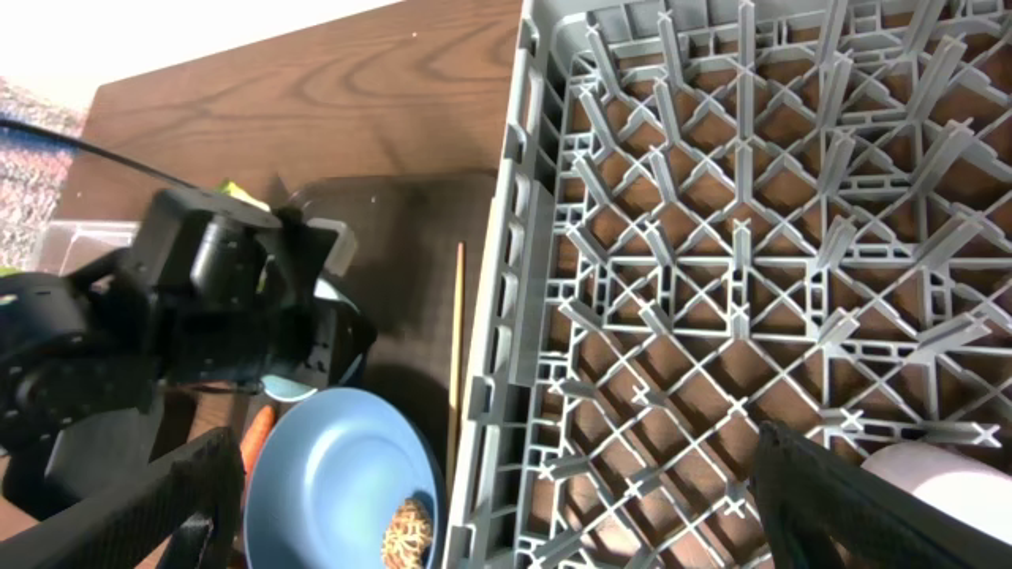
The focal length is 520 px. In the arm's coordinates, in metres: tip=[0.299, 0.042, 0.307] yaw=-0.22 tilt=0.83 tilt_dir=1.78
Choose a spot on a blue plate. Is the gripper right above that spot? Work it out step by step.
Blue plate: pixel (345, 463)
Where the gripper would land: (683, 450)
Gap right in the image: about -0.305 m
Gap up in the image: about -0.015 m
Image right, in the arm's axes = (cos(yaw), sin(yaw)) = (cos(-0.22), sin(-0.22)) = (0.976, -0.218)
Image up, in the arm's axes = (-sin(yaw), cos(yaw)) = (0.218, 0.976)
Move = gap right * image right + gap up * image up = -0.305 * (0.976, -0.218) + (-0.015) * (0.218, 0.976) = (-0.301, 0.052) m
Goal = tip + move = (0.299, 0.042) + (-0.301, 0.052) = (-0.002, 0.094) m
Length of the move = sqrt((-0.301)^2 + 0.052^2) = 0.305 m
Lined up (within 0.02 m)? 0.305 >= 0.02, so no
